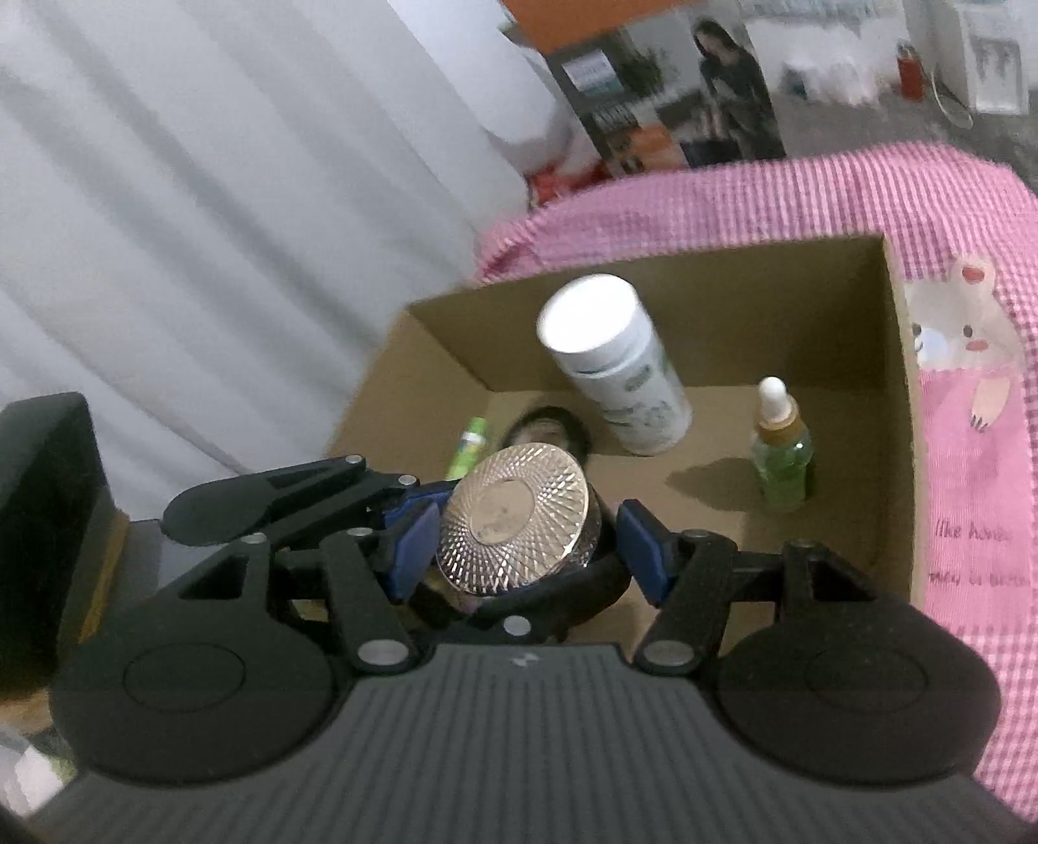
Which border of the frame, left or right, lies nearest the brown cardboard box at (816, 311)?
Right.
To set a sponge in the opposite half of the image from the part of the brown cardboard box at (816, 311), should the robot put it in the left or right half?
Left.
